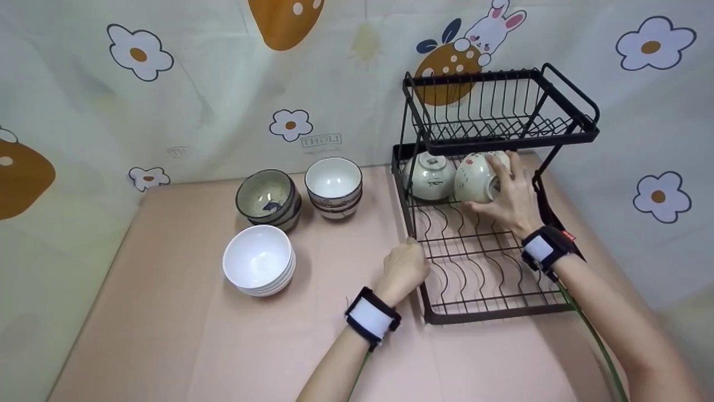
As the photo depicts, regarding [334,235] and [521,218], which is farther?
[334,235]

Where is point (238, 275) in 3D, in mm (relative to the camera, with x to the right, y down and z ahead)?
(-204, 126, 480)

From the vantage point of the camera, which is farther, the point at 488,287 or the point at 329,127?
the point at 329,127

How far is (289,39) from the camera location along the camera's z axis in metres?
0.44

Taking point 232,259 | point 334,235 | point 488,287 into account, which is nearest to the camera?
point 232,259

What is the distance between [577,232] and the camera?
0.61 metres

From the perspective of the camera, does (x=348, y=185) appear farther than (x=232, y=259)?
Yes

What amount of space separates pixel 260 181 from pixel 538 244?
1.731ft

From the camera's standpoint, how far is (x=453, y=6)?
461 mm

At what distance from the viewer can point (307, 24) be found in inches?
16.90

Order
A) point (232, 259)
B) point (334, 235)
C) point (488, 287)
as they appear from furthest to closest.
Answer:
point (334, 235) > point (488, 287) > point (232, 259)

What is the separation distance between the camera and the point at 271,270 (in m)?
0.49

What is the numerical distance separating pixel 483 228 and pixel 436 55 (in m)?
0.35

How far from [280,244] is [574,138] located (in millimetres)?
493

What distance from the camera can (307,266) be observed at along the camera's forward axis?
0.58 metres

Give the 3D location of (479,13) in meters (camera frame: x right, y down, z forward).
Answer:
(0.192, -0.301, 0.475)

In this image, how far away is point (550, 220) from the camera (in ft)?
1.84

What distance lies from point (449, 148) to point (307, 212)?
1.173 feet

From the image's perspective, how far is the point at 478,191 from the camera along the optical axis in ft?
1.76

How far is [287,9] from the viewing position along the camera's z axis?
408 millimetres

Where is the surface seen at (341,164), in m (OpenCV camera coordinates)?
(-0.041, -0.072, 0.610)

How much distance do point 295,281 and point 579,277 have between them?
46.5cm

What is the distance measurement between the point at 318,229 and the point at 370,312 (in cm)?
27.3
